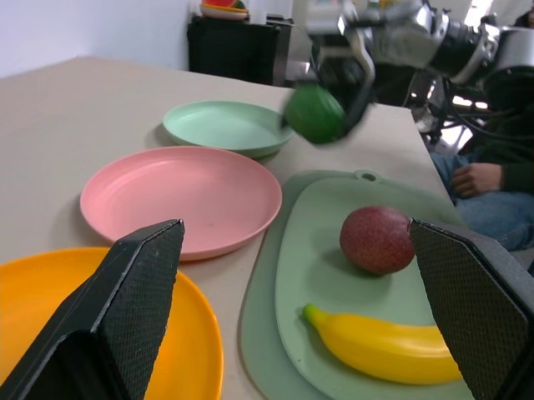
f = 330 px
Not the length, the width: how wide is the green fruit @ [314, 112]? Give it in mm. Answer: around 61 millimetres
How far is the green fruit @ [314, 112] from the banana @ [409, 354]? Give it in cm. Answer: around 21.6 centimetres
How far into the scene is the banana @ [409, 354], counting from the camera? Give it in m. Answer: around 0.192 metres
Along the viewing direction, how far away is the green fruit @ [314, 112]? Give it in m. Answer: around 0.311 metres
